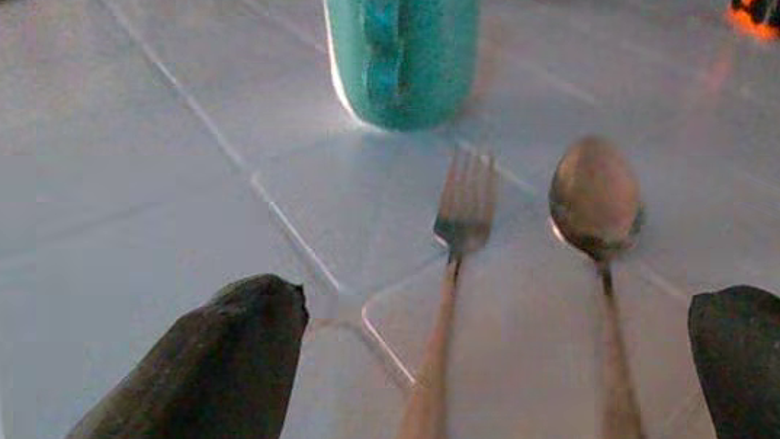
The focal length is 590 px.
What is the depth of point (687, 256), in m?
0.236
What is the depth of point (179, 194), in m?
0.256
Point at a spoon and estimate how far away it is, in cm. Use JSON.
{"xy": [615, 345], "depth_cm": 19.4}
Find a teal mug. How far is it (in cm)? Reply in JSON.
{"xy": [400, 18], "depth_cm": 26.1}
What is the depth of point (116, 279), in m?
0.209
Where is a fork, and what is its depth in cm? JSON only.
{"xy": [437, 345], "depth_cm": 19.1}
